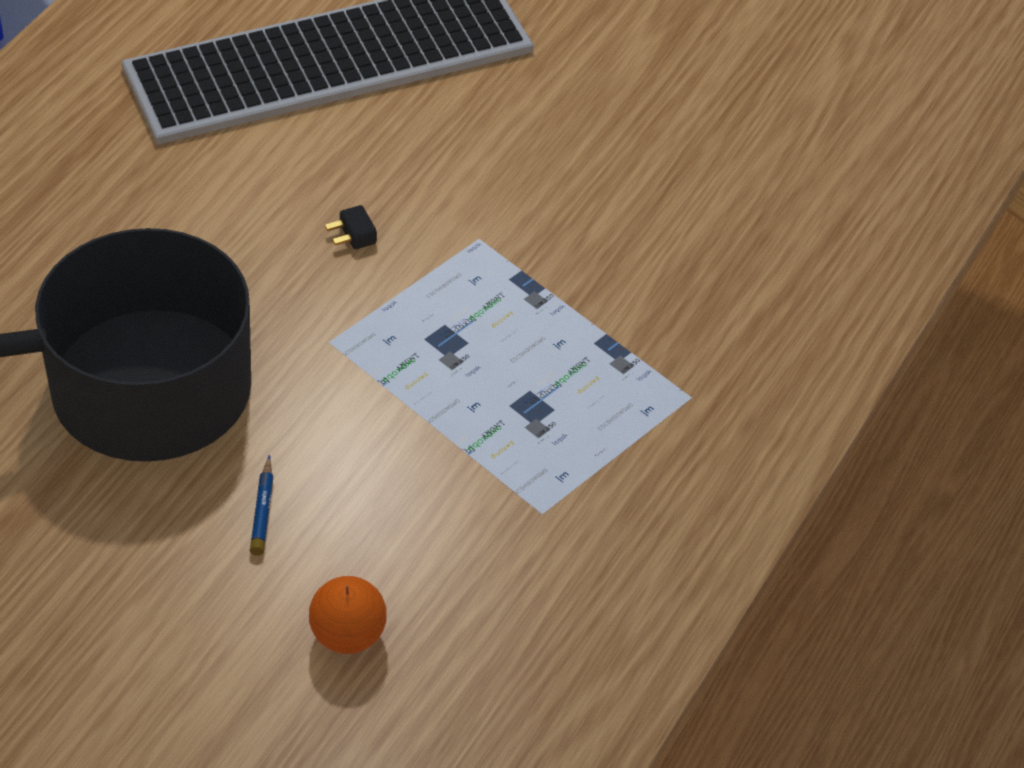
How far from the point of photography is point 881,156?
8.674 ft

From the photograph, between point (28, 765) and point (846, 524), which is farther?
point (846, 524)

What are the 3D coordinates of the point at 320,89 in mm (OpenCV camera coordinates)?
(-207, -319, 2657)

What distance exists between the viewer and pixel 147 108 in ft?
8.622

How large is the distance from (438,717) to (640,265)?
58.9cm

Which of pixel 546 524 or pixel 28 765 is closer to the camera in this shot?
pixel 28 765

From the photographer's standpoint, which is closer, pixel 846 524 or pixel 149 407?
pixel 149 407

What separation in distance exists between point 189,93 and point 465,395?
504 millimetres

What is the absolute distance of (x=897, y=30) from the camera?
2780 mm

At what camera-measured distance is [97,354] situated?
2410 mm

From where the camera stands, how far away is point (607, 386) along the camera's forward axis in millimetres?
2414

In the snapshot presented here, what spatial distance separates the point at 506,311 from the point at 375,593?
413 millimetres

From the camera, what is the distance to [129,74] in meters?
2.662

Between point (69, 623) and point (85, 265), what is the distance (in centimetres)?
36.9

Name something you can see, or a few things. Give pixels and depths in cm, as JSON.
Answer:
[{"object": "keyboard", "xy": [317, 61], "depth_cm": 268.7}, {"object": "marker", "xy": [262, 510], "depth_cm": 228.0}]

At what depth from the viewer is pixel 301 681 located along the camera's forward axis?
2.174 meters

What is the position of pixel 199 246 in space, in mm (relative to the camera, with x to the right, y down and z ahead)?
(-301, -133, 2369)

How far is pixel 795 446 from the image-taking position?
237.3 centimetres
